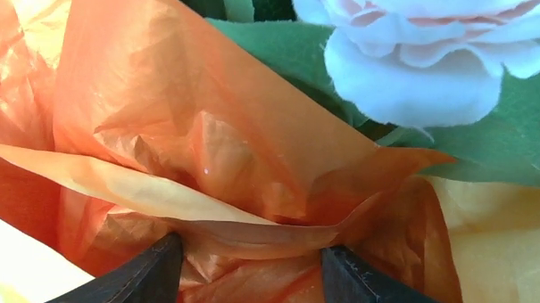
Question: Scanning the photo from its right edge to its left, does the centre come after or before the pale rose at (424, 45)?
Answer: after

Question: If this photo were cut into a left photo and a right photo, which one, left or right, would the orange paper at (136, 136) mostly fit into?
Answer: left

